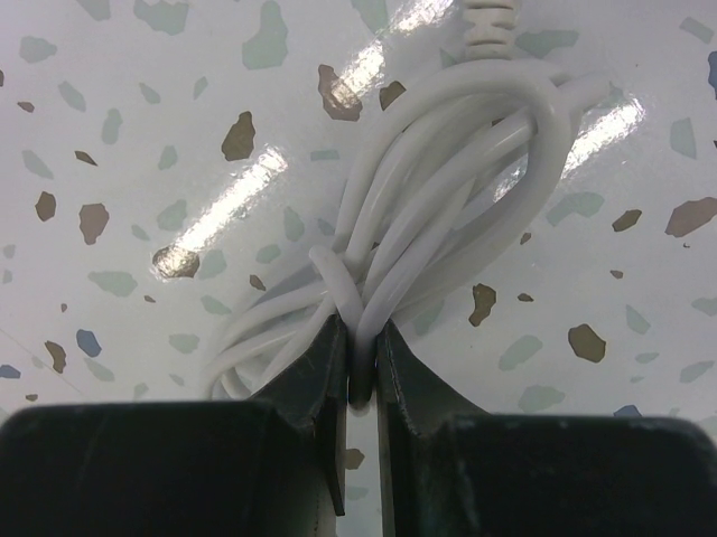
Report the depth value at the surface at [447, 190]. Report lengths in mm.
Roughly 142 millimetres from the viewpoint.
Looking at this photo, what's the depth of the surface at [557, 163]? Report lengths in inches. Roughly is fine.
Roughly 5 inches from the viewpoint.
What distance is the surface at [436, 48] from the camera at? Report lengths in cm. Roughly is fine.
About 14 centimetres from the camera.
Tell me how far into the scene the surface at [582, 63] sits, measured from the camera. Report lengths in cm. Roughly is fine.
Close to 14 centimetres.
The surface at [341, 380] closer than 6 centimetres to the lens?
no
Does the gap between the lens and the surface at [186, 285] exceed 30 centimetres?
no
